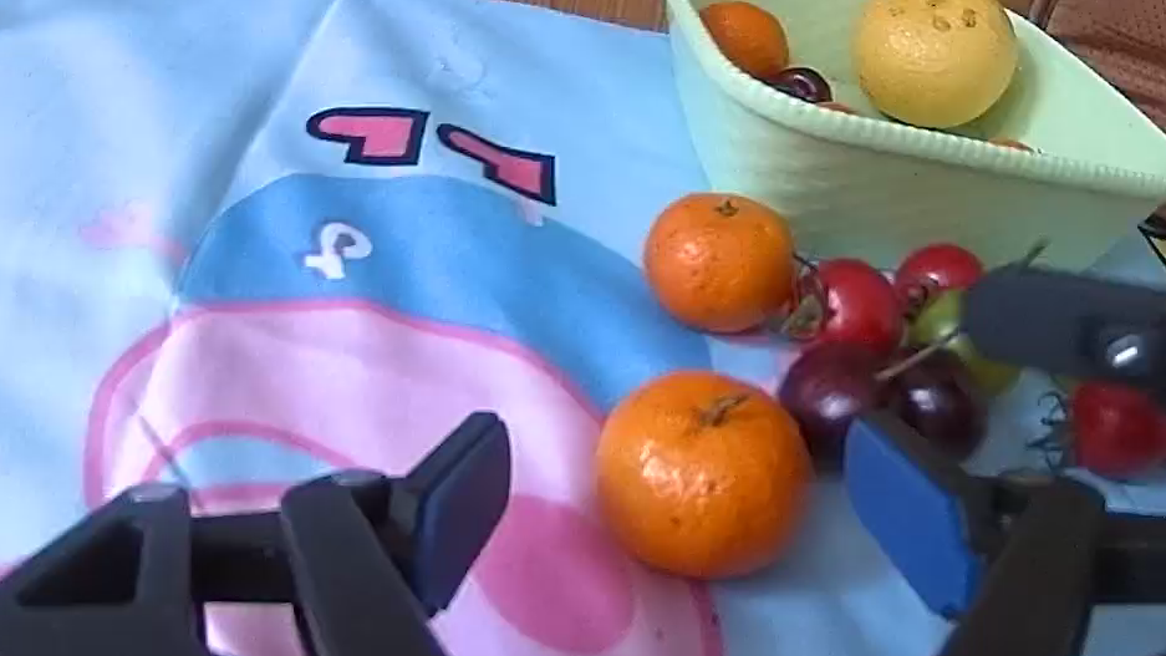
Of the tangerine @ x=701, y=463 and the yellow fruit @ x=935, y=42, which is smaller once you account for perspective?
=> the tangerine
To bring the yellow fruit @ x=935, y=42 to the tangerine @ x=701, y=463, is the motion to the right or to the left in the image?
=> left
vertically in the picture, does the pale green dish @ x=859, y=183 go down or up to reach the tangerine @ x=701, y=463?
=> down
